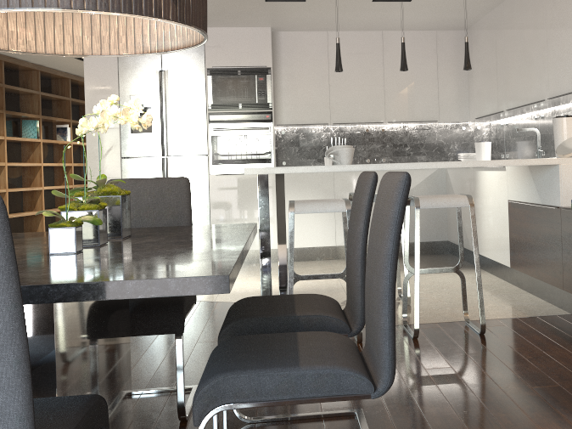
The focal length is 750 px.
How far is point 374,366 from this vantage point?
2026mm

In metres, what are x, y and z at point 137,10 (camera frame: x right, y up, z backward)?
(-0.40, 0.56, -2.09)

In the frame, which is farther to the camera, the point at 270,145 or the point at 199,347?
the point at 270,145

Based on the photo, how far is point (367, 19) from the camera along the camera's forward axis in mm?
7540

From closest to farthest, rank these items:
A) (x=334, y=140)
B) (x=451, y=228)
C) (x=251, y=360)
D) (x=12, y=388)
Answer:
(x=12, y=388)
(x=251, y=360)
(x=451, y=228)
(x=334, y=140)

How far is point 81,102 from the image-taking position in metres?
11.8

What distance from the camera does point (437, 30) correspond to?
813 centimetres

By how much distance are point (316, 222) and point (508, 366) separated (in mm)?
4592

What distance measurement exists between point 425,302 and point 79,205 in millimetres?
3336

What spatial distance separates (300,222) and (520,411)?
5.23 meters

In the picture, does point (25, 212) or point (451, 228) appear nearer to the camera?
point (451, 228)

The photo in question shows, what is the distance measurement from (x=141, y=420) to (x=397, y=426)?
103 centimetres

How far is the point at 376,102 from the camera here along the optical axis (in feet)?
26.9

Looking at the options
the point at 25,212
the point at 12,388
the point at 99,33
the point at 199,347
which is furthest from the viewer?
the point at 25,212

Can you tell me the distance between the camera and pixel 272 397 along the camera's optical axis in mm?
1899

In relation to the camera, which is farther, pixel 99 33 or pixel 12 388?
pixel 99 33

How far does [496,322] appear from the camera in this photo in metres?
4.52

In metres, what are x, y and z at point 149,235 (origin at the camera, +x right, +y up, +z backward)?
(-0.48, -0.07, -2.78)

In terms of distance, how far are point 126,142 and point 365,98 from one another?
256 centimetres

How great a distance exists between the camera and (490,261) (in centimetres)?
647

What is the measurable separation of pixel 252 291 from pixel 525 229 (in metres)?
2.26

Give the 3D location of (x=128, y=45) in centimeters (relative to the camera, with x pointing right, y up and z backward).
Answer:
(-53, 58, -261)

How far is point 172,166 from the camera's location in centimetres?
798
